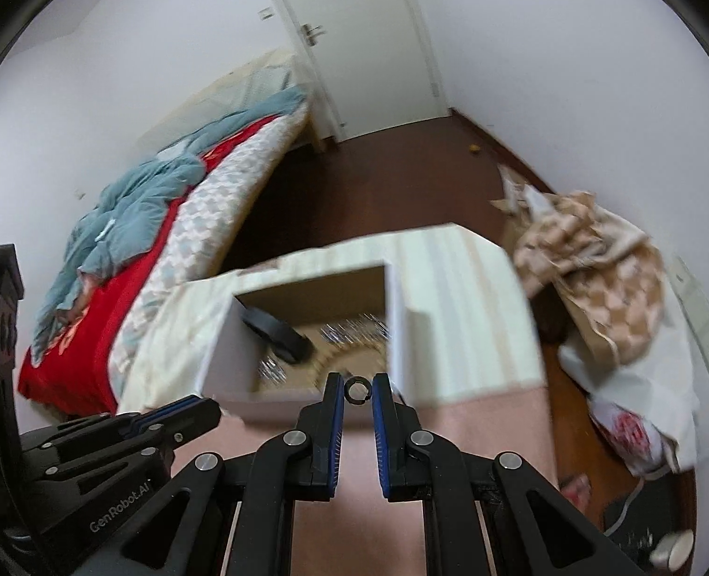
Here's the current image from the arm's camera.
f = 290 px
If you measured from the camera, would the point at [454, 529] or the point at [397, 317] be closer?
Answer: the point at [454, 529]
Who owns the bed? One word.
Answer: Unknown
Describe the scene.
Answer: A black and blue robot gripper reaches over a table with a striped and pink covering, where an open box holds a few items. Behind it are a bed with blue and red bedding and a closed white door. Bags and other items are piled along the wall on the right.
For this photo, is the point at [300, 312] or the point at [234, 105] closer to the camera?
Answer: the point at [300, 312]
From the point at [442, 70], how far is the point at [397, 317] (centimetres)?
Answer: 226.6cm
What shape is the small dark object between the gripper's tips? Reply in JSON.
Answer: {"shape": "ring"}
